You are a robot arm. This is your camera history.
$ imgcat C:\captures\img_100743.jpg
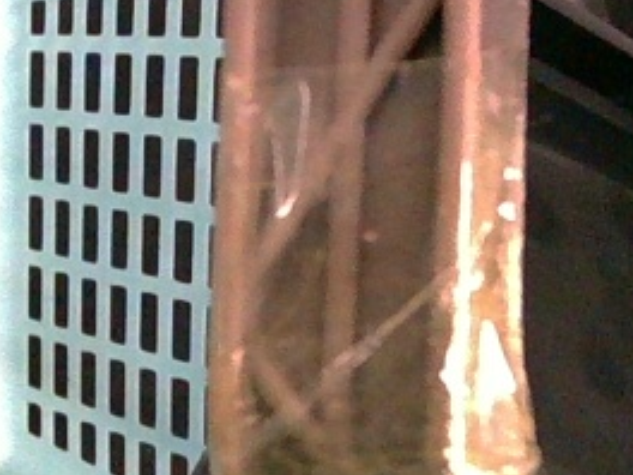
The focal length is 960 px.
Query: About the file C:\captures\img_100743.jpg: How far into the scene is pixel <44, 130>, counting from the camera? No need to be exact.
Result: 343mm
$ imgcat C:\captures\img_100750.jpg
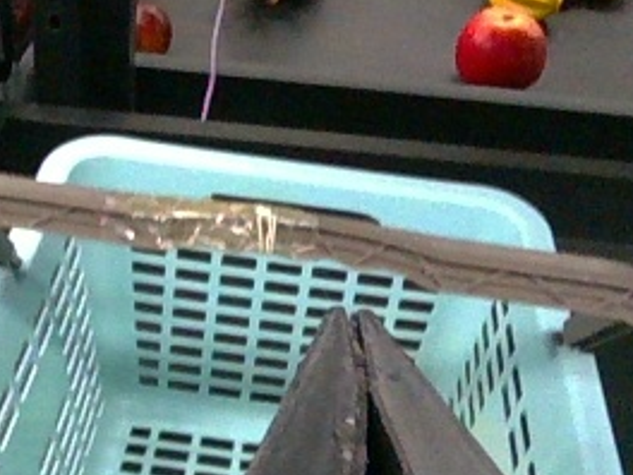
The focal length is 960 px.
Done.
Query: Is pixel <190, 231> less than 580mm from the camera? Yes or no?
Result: Yes
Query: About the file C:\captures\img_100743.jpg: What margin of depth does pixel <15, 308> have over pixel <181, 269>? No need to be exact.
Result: 60mm
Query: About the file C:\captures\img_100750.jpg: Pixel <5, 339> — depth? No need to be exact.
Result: 449mm
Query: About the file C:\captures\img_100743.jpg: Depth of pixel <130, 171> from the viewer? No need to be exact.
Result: 314mm
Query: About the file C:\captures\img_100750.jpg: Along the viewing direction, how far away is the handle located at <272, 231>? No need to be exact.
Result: 323mm
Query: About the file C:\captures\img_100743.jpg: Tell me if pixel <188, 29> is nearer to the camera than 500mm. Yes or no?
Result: Yes
